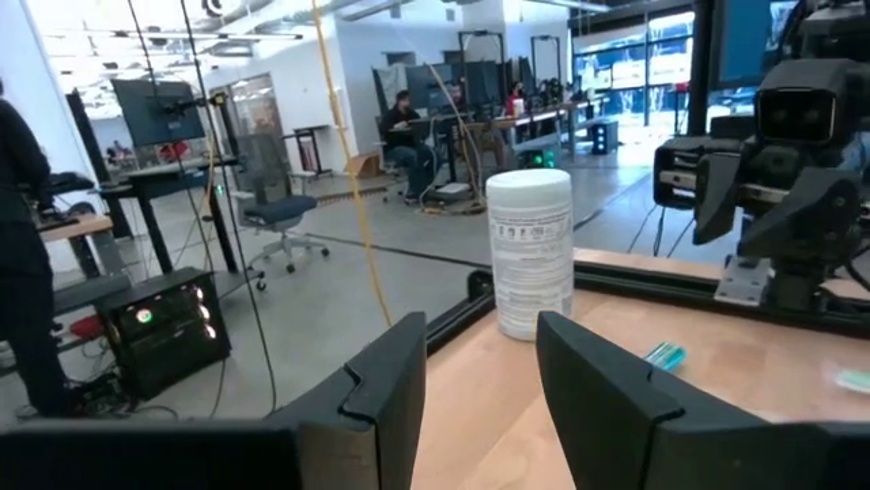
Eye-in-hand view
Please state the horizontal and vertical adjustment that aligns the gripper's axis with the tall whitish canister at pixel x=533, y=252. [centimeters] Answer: 10.4 cm right, then 13.2 cm down.
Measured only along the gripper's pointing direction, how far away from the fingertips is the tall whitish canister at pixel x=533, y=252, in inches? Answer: 16.1 in.
